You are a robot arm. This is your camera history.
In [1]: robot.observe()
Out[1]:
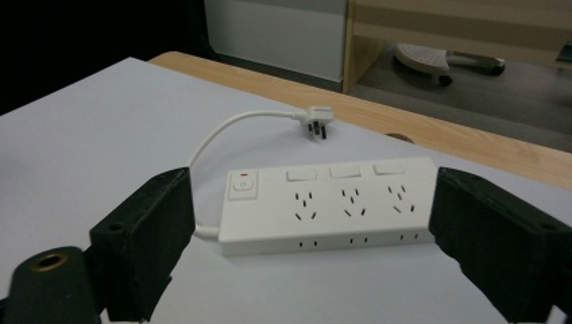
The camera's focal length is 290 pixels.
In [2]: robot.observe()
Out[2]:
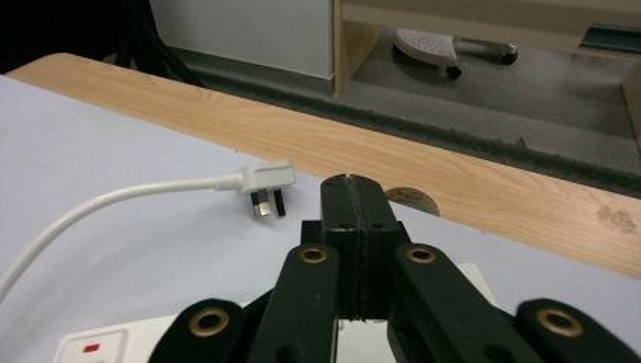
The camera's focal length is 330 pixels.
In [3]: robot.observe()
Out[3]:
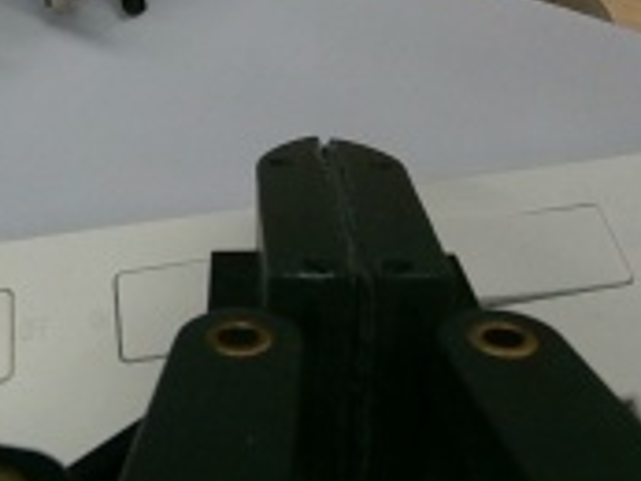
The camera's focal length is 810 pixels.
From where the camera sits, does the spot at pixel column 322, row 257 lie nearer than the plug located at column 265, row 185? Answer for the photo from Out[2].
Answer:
yes
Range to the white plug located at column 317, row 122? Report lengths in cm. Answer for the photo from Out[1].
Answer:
36.4
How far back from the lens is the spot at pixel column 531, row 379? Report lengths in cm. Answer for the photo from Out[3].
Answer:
6.8
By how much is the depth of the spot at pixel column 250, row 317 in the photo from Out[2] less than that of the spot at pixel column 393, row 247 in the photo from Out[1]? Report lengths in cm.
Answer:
19.9
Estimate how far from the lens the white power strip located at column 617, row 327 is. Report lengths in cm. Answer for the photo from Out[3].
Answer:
11.7
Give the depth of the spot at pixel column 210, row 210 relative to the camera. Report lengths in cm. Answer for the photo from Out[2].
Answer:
23.9
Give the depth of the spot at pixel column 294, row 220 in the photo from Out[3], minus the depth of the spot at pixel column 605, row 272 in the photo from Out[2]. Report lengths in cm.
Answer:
-10.9
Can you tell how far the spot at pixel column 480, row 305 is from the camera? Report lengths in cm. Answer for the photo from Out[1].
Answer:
21.9
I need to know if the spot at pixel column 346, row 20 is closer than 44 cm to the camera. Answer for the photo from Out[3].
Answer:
yes
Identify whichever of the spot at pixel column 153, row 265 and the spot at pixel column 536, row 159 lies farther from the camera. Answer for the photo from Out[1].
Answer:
spot at pixel column 536, row 159
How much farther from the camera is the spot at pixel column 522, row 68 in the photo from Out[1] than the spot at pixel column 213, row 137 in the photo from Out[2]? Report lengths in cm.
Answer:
142.8
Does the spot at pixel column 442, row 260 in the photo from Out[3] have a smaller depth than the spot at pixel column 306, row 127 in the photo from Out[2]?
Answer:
yes
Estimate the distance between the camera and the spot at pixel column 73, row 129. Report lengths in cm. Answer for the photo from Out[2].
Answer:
31.4
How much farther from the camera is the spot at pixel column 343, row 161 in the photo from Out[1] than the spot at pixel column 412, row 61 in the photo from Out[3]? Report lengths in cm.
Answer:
17.0
